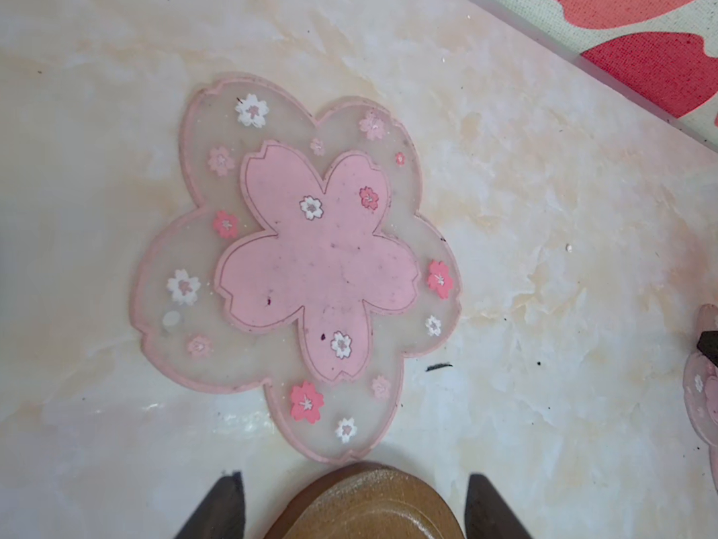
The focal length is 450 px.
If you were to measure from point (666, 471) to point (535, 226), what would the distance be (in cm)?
19.3

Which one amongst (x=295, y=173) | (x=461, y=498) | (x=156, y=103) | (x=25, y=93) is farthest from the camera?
(x=461, y=498)

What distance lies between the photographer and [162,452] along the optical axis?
0.507 ft

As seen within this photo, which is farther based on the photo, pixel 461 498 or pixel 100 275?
pixel 461 498

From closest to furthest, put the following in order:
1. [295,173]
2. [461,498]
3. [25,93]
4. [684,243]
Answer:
[25,93] → [295,173] → [461,498] → [684,243]

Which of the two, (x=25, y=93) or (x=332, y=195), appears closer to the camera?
(x=25, y=93)

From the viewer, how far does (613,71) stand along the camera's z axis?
0.422 meters

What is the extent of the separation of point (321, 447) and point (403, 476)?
0.039 meters

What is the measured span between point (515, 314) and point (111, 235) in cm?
21.0

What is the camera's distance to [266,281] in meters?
0.183

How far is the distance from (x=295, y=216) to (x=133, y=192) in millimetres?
63

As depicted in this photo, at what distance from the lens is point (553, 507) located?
10.07 inches

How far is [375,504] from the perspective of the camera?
18.8 cm

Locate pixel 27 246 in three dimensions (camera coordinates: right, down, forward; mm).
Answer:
(-104, -7, 141)

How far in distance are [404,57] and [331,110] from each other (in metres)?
0.063

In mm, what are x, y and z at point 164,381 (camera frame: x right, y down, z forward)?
(-67, 36, 158)

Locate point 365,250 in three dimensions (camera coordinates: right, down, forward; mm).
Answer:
(3, -9, 211)

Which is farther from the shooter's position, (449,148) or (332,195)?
(449,148)

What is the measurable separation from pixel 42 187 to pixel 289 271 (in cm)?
9.0

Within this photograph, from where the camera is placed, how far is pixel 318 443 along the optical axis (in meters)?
0.186

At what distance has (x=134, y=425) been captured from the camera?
151mm

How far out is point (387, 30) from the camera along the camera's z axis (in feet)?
0.790

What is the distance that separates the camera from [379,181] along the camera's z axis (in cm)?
22.2
